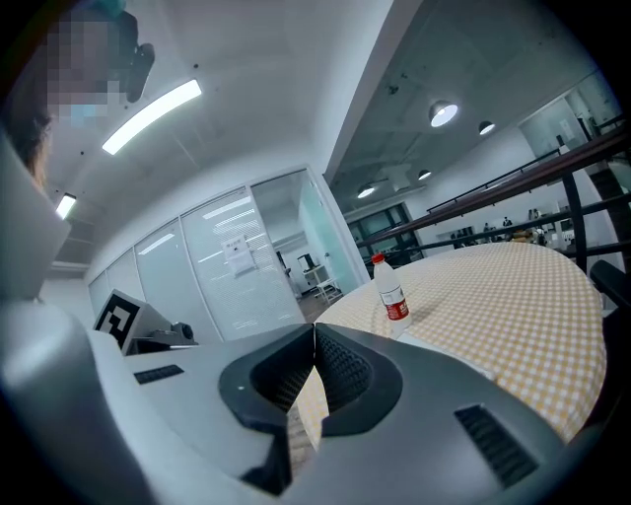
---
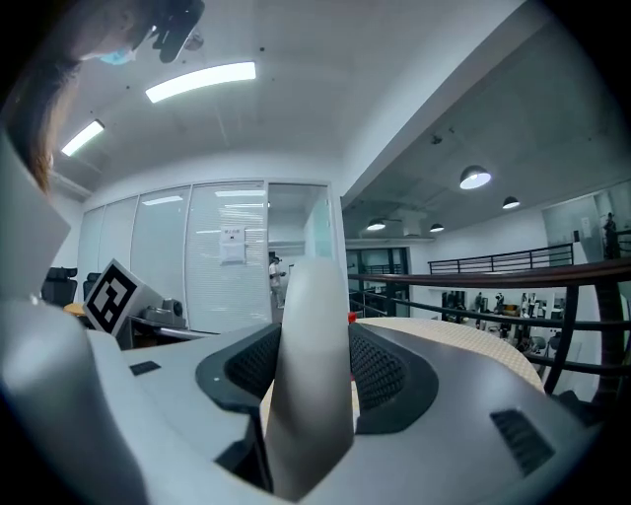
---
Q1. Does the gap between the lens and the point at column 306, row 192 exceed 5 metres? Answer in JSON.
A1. {"result": false}

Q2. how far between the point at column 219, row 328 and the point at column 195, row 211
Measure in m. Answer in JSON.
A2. {"result_m": 1.56}

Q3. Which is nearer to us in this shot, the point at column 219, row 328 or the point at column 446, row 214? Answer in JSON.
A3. {"result": "point at column 219, row 328"}

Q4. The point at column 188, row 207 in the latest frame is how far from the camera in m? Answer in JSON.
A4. {"result_m": 1.63}

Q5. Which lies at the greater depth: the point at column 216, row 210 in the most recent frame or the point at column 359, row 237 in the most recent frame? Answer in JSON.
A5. {"result": "point at column 359, row 237 in the most recent frame"}

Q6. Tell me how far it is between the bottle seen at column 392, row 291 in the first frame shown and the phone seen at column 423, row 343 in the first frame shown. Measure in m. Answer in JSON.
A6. {"result_m": 0.16}

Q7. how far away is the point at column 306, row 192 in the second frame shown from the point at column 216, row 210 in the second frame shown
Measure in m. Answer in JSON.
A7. {"result_m": 1.33}

